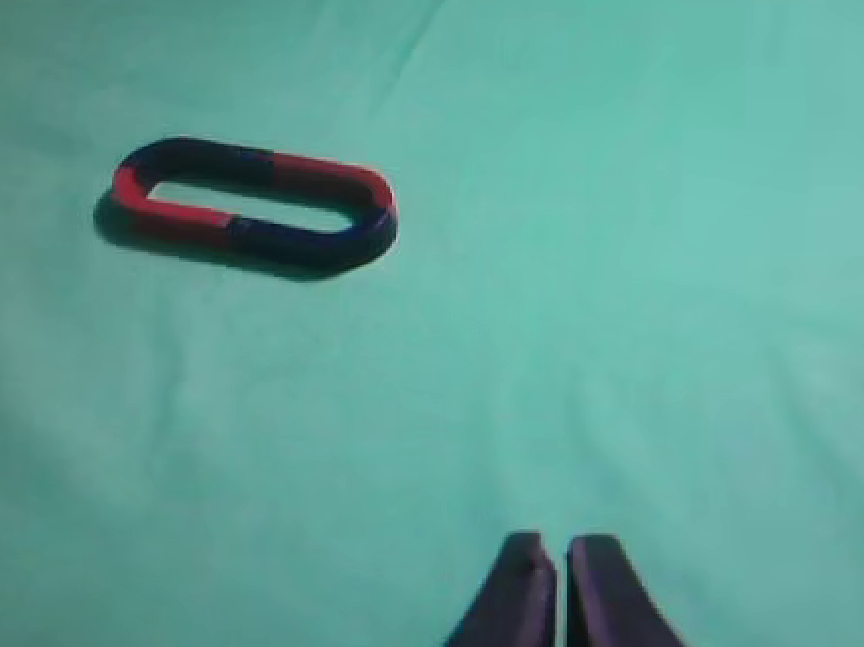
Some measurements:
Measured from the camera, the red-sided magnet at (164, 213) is 54 cm away.
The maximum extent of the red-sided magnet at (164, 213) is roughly 17 cm.
